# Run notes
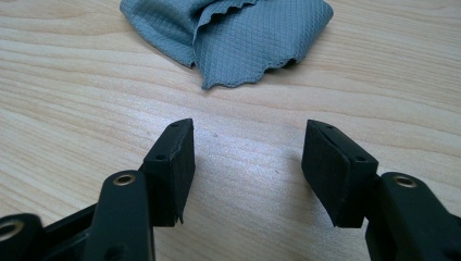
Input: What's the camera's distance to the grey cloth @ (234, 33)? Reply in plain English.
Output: Approximately 0.136 m.
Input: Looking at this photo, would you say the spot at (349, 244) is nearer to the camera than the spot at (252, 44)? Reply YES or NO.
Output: YES
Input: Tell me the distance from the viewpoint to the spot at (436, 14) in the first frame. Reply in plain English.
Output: 0.164 m or so.
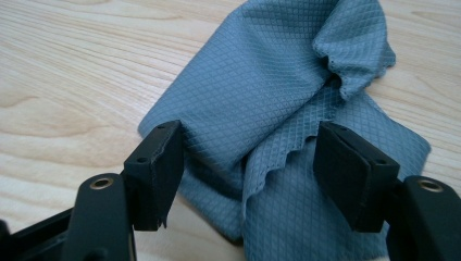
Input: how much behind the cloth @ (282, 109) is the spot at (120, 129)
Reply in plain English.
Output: Looks like 0.034 m.
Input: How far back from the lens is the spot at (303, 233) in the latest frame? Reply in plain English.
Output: I'd estimate 0.082 m.
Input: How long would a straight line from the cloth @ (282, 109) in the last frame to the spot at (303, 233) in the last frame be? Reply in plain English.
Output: Estimated: 0.046 m.
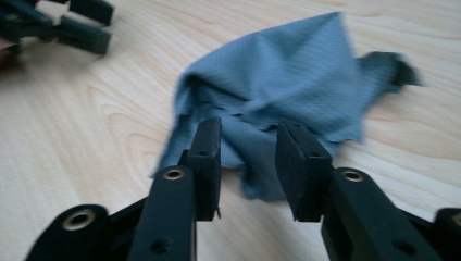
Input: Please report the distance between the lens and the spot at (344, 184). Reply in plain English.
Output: Estimated at 0.063 m.
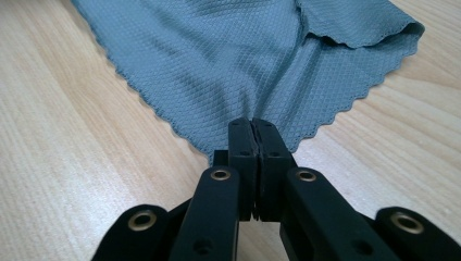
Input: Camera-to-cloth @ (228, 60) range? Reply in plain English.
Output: Estimated at 0.135 m.
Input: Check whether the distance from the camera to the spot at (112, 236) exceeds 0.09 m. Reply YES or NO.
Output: NO
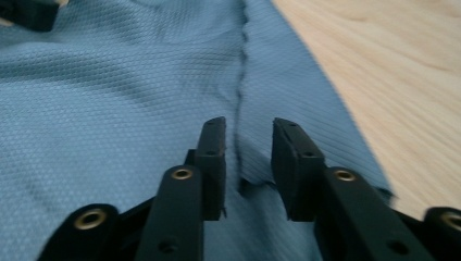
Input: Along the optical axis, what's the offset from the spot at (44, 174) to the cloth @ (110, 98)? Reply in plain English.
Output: Around 0.025 m deeper.
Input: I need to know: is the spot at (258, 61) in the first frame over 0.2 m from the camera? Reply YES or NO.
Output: NO
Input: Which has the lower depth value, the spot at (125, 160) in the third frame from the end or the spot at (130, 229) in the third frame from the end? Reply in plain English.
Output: Should be the spot at (130, 229) in the third frame from the end.
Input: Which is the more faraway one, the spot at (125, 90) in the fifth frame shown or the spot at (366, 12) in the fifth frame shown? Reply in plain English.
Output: It's the spot at (366, 12) in the fifth frame shown.
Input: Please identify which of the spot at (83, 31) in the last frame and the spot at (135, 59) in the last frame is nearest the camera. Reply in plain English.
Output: Closer: the spot at (135, 59) in the last frame
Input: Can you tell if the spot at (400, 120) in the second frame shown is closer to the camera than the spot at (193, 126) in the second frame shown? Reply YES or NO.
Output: NO
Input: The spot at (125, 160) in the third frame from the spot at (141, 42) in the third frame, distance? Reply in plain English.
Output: Close to 0.134 m.
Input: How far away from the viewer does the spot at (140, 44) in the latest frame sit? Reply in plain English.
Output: Its depth is about 0.148 m.
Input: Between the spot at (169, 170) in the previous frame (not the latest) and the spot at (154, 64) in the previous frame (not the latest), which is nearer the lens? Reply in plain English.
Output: The spot at (169, 170) in the previous frame (not the latest), I think.
